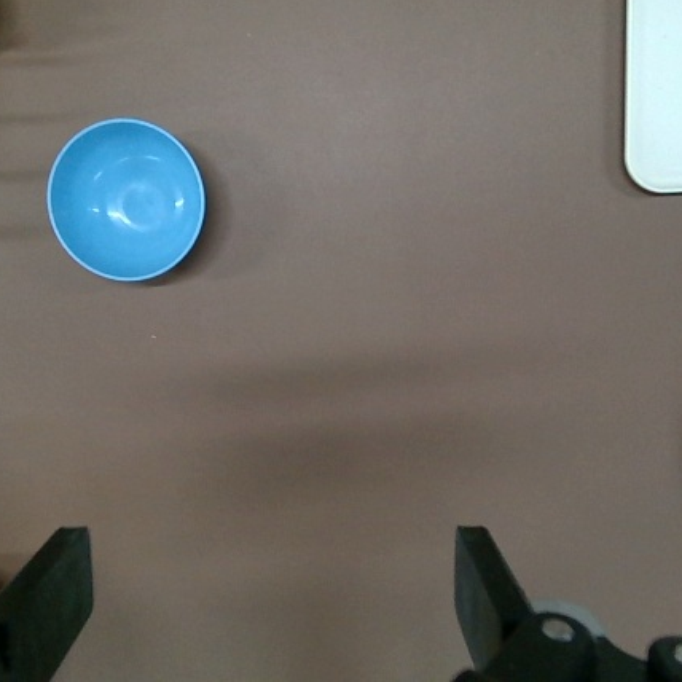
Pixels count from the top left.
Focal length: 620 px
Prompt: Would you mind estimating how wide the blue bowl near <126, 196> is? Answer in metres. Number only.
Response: 0.129

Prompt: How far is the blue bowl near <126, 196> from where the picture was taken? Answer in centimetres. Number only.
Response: 55.3

